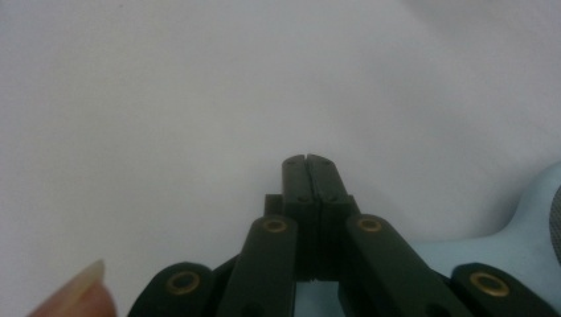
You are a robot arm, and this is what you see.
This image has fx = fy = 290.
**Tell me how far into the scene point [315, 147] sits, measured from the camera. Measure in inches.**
5.4 inches

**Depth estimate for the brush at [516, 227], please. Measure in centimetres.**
9.5 centimetres

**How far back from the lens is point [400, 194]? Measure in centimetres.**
12.9 centimetres

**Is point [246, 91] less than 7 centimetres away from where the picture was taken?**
no

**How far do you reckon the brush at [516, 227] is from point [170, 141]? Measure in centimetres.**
14.3 centimetres

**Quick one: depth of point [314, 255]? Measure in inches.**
3.1 inches

